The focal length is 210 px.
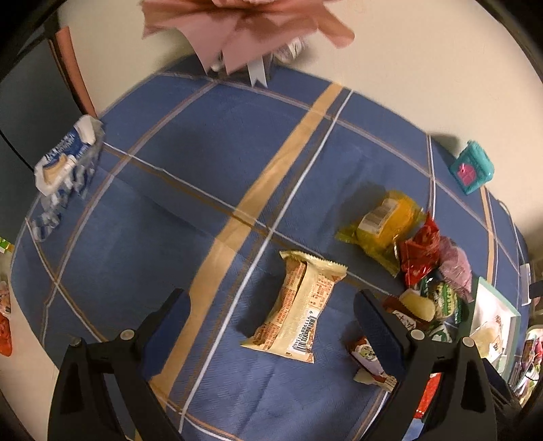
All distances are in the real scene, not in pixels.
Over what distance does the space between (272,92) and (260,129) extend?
4.45 inches

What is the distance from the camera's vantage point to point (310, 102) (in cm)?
30.3

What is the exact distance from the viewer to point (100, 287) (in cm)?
17.0

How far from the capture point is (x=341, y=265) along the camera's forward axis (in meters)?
0.187

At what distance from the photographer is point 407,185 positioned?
0.835ft

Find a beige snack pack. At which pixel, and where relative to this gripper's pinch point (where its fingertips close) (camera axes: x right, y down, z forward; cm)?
(297, 305), offset (2.1, 2.0, 2.0)

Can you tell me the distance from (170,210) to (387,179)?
0.282 m

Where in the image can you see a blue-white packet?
(68,159)

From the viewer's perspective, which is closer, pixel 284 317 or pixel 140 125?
pixel 284 317

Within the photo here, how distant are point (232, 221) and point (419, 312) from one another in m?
0.216

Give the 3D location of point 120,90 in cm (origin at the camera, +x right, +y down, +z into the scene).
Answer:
(-33.4, -31.8, 29.0)

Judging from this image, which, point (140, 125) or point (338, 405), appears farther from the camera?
point (140, 125)

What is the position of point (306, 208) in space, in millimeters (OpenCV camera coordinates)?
(40, -27, 226)

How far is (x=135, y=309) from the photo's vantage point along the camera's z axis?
169mm

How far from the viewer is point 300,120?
28.1 cm

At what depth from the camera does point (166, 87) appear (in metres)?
0.305

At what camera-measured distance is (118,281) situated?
176 mm

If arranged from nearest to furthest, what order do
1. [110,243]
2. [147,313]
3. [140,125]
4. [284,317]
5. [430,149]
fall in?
[284,317]
[147,313]
[110,243]
[140,125]
[430,149]

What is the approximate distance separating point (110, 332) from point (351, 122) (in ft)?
1.457
